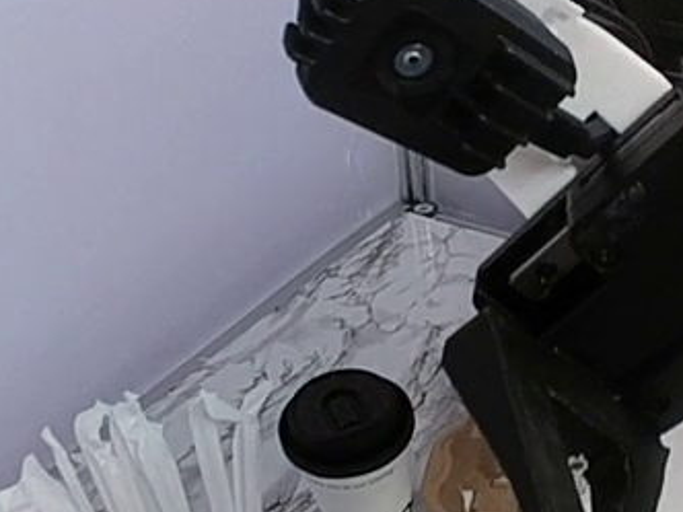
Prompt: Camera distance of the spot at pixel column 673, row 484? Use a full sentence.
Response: The photo places the spot at pixel column 673, row 484 at a depth of 468 millimeters.

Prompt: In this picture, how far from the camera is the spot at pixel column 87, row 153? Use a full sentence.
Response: The camera depth at the spot at pixel column 87, row 153 is 590 millimeters.

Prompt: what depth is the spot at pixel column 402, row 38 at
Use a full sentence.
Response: Along the camera's viewing axis, the spot at pixel column 402, row 38 is 130 millimeters out.

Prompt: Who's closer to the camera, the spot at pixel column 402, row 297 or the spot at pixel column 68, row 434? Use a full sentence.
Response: Of the spot at pixel column 402, row 297 and the spot at pixel column 68, row 434, the one in front from the camera's view is the spot at pixel column 68, row 434.

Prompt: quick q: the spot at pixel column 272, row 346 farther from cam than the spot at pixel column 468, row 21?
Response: yes

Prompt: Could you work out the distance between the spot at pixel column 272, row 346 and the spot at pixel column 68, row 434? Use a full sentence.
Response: Going straight from the spot at pixel column 272, row 346 to the spot at pixel column 68, row 434 covers 226 millimeters.

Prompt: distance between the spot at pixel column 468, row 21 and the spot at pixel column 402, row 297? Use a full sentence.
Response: The spot at pixel column 402, row 297 lies at a distance from the spot at pixel column 468, row 21 of about 616 millimeters.

